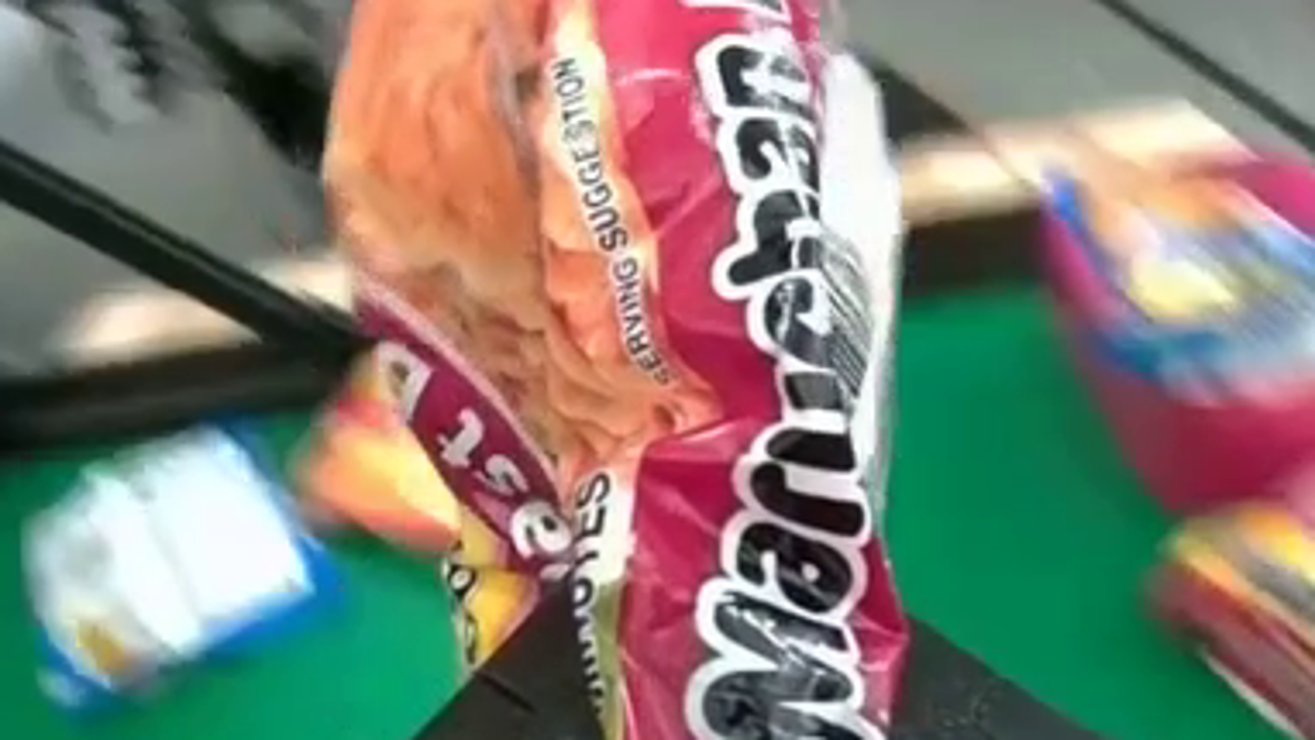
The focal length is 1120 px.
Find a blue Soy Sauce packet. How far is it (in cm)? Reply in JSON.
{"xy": [180, 569], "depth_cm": 47.5}
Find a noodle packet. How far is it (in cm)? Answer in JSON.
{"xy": [614, 201], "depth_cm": 8.2}
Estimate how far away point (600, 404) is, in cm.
8.2
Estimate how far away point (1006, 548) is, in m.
0.446
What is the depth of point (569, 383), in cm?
8.4
